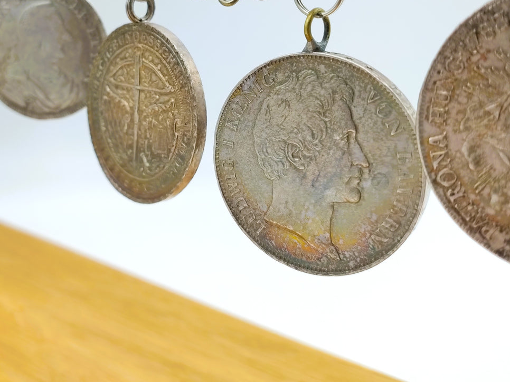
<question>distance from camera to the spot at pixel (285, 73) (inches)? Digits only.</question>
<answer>6.3</answer>
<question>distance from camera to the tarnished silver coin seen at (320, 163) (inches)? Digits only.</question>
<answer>6.3</answer>
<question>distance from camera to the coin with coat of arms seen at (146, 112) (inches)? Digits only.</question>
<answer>7.0</answer>
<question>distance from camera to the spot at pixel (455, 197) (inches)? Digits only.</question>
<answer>5.9</answer>
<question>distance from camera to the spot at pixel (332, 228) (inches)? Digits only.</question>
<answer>6.3</answer>
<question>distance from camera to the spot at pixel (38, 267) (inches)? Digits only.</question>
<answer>9.1</answer>
